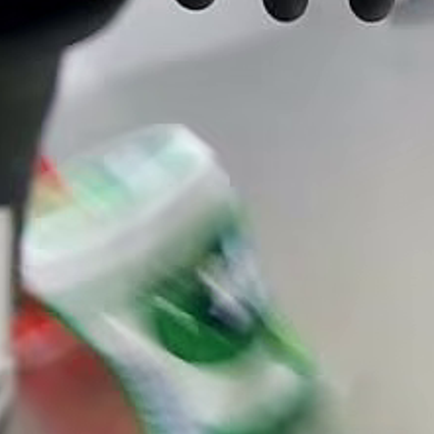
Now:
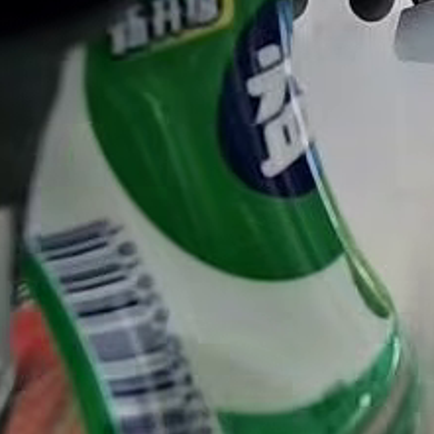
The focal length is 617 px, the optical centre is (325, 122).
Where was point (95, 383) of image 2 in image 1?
[143, 424]
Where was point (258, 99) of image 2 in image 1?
[213, 287]
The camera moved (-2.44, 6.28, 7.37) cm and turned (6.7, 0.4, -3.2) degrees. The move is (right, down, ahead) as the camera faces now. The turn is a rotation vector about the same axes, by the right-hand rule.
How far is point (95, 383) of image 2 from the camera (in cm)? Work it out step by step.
Match in image 1: (143, 424)
Lens distortion: small
Corrected for the turn = (143, 424) rotated by (-6.7, -0.4, 3.2) degrees = (106, 508)
Parallax in y = 508 − 383 = 125 px
Pixels from centre = 508 − 122 = 386 px
Depth = (focal length × move down − pixels from centre × move ahead) / parallax = (617 × 6.28 − 386 × 7.37) / 125 = (3874.76 − 2844.82) / 125 = 1029.94 / 125 = 8.2 cm
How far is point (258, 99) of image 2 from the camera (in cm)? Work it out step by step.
Match in image 1: (213, 287)
Lens distortion: small
Corrected for the turn = (213, 287) rotated by (-6.7, -0.4, 3.2) degrees = (193, 360)
Parallax in y = 360 − 99 = 261 px
Pixels from centre = 360 − 122 = 238 px
Depth = (focal length × move down − pixels from centre × move ahead) / parallax = (617 × 6.28 − 238 × 7.37) / 261 = (3874.76 − 1754.06) / 261 = 2120.7 / 261 = 8.1 cm
